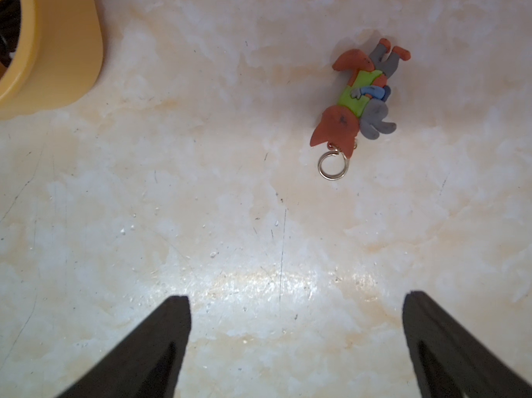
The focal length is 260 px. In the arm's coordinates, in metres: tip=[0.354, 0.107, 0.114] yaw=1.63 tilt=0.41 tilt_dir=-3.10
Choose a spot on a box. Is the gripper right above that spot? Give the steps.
Box: pixel (59, 38)
Spot straight below the gripper: (292, 228)
Offset right in the image ~ -0.122 m
Offset up in the image ~ 0.109 m
Image right, in the arm's axes = (cos(yaw), sin(yaw)) = (cos(1.63), sin(1.63)) = (-0.059, 0.998)
Image up, in the arm's axes = (-sin(yaw), cos(yaw)) = (-0.998, -0.059)
Move = offset right * image right + offset up * image up = -0.122 * (-0.059, 0.998) + 0.109 * (-0.998, -0.059) = (-0.102, -0.128) m
Target = tip + move = (0.354, 0.107) + (-0.102, -0.128) = (0.252, -0.021) m
Distance to move = sqrt((-0.102)**2 + (-0.128)**2) = 0.164 m
Lined up (within 0.02 m)? 0.164 >= 0.02, so no
